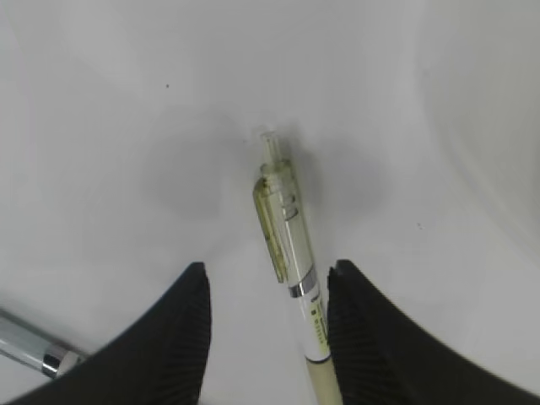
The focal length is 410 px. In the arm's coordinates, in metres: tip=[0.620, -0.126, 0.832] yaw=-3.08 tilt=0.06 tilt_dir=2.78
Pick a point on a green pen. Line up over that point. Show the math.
Green pen: at (288, 232)
Going straight down, the gripper lands at: (261, 223)
Offset right in the picture ≈ 0.009 m
Offset up in the picture ≈ -0.003 m
Picture right, in the arm's axes = (cos(yaw), sin(yaw)) = (cos(-3.08), sin(-3.08)) = (-0.998, -0.062)
Picture up, in the arm's axes = (-sin(yaw), cos(yaw)) = (0.062, -0.998)
Move = offset right × picture right + offset up × picture up = 0.009 × (-0.998, -0.062) + (-0.003) × (0.062, -0.998) = (-0.009, 0.002) m
New position = tip + move = (0.620, -0.126) + (-0.009, 0.002) = (0.611, -0.124) m
Length of the move = √((-0.009)² + 0.002²) = 0.009 m
Lined up already (within 0.02 m)? 0.009 < 0.02, so yes
